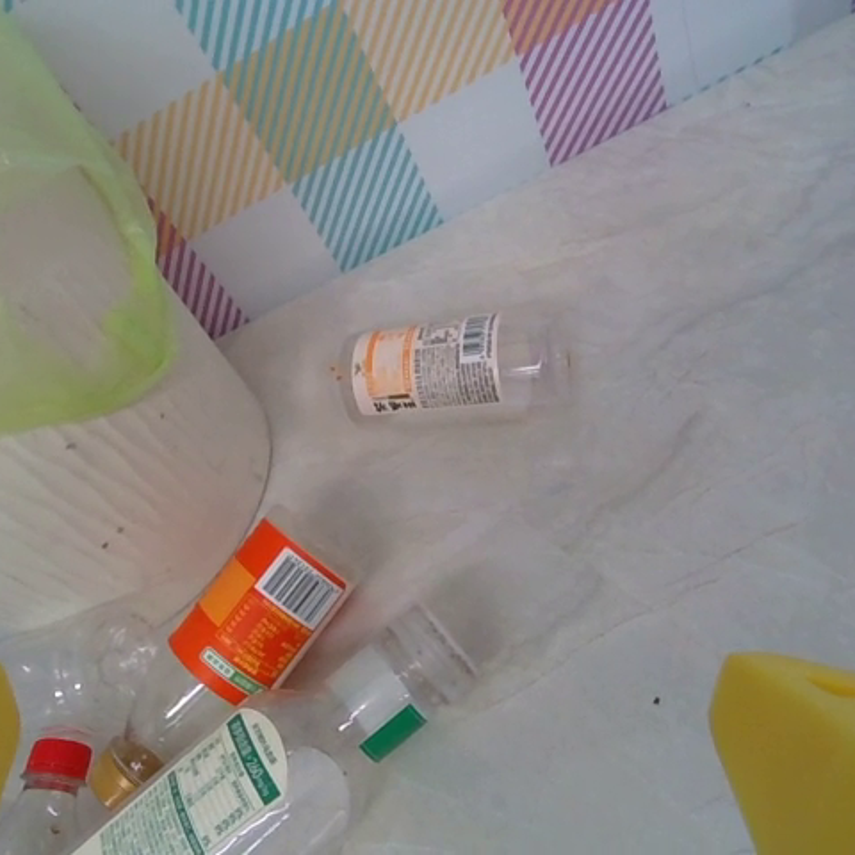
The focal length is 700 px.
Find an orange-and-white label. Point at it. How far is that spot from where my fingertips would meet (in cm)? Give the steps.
Where the fingertips would meet: pixel (360, 693), depth ~ 9.3 cm
Orange-and-white label: pixel (257, 618), depth ~ 32.1 cm
Ahead = object depth - fingertip depth = 32.1 - 9.3 = 22.8 cm
Right of the fingertips ~ -4.4 cm
Down from the fingertips ~ 5.2 cm
Distance = sqrt(ahead**2 + right**2 + down**2) = sqrt(22.8**2 + (-4.4)**2 + 5.2**2) = 23.8 cm
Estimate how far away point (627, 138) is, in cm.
48.0
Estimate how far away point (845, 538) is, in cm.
27.8
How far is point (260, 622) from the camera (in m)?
0.32
